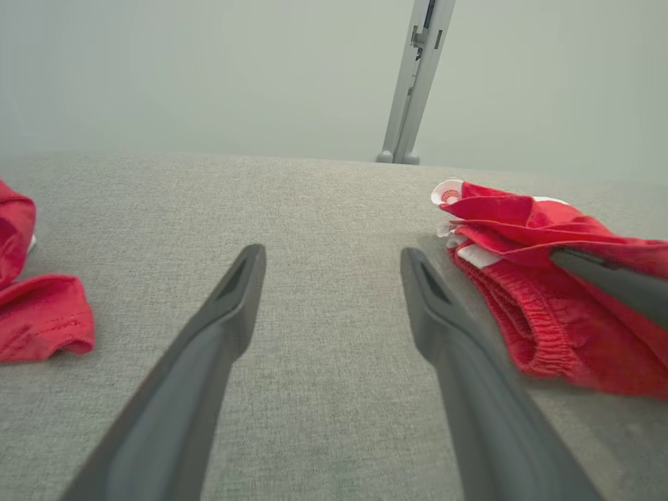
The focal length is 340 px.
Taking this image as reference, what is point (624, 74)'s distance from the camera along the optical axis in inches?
30.01

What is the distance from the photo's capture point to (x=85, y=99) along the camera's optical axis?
0.635m

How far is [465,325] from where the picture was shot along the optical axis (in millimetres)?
79

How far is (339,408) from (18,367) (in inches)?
6.51

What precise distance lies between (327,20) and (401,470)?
0.708m

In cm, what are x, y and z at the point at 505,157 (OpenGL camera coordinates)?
(43.6, 23.6, -86.4)

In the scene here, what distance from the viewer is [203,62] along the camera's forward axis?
0.630 meters

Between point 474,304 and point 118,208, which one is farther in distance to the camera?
point 118,208

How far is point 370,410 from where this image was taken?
0.575 ft

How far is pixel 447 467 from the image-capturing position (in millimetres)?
162

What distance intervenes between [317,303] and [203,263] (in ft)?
0.279

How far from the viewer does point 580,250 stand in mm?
183

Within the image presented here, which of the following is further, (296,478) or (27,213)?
(27,213)

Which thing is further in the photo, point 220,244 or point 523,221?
point 220,244

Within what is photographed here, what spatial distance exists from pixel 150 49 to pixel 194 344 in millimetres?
733

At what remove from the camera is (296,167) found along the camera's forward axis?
0.385m

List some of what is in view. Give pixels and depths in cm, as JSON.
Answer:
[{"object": "gathered waistband", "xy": [523, 312], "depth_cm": 20.6}]

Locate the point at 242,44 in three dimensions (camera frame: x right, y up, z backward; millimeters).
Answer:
(-173, 392, -621)
